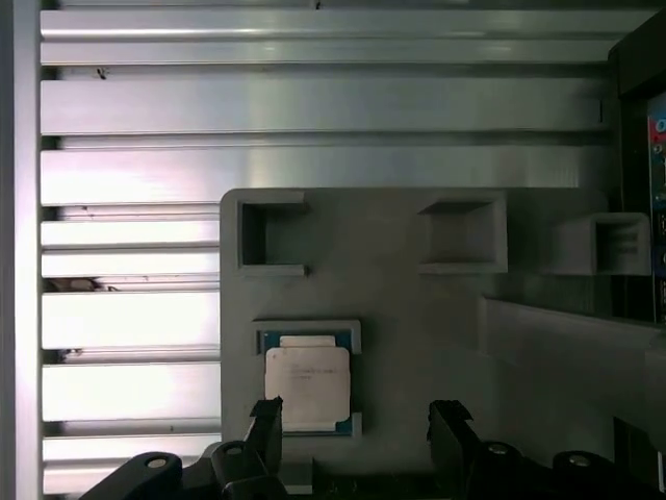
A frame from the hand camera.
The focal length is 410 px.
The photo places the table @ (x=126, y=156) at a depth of 23 centimetres.
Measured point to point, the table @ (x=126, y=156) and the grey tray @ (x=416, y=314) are 18 centimetres apart.
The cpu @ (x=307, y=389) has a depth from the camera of 21 centimetres.
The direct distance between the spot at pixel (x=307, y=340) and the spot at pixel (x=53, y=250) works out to 15 centimetres.
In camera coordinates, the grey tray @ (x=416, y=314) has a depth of 22 centimetres.
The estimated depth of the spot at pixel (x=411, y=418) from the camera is 22 centimetres.
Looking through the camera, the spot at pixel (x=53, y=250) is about 23 centimetres away.
